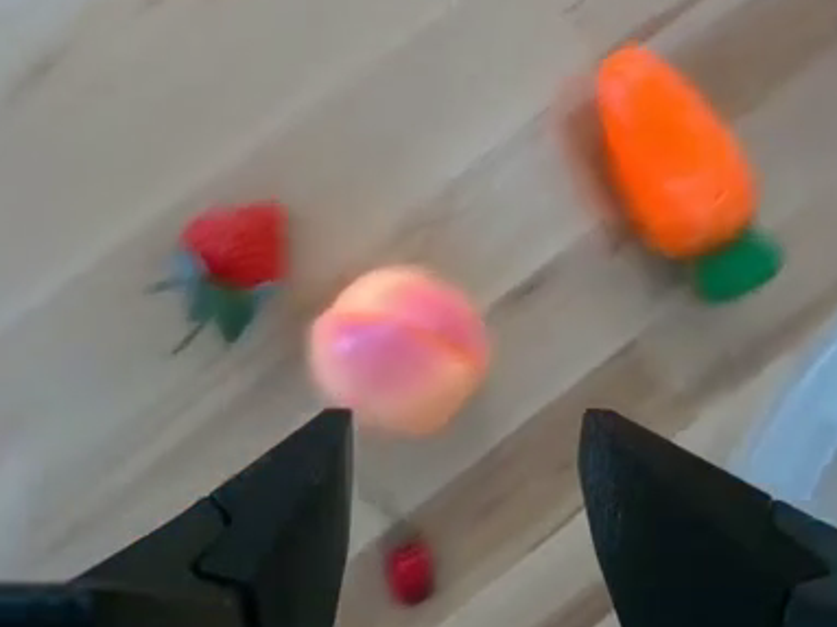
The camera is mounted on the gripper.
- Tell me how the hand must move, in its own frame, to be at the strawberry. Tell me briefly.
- 6 cm to the left, 1 cm up and 10 cm forward in the gripper frame.
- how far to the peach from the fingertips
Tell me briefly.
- 9 cm in a straight line.
